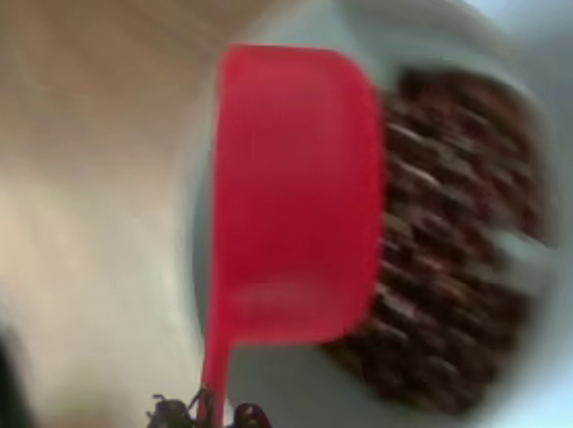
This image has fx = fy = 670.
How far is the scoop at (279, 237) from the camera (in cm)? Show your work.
True size ~ 2.5 cm
Opposite edges: (211, 235), (378, 242)
Apparent size = sqrt((378 - 211)**2 + (242 - 235)**2) = 167 px
Distance from the camera = focal length * true size / apparent size = 670 * 2.5 / 167 = 10.0 cm
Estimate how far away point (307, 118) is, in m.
0.102
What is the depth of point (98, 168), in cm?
46.1
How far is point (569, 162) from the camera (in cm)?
15.4
